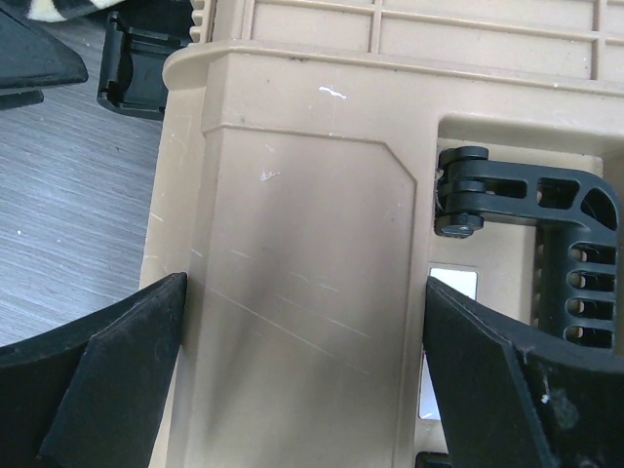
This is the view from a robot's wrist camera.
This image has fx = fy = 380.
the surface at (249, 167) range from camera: 0.143 m
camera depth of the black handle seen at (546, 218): 0.147 m
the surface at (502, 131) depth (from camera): 0.156 m
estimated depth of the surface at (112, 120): 0.323 m
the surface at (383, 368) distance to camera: 0.135 m
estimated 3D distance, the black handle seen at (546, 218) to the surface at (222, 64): 0.139 m
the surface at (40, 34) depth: 0.153 m
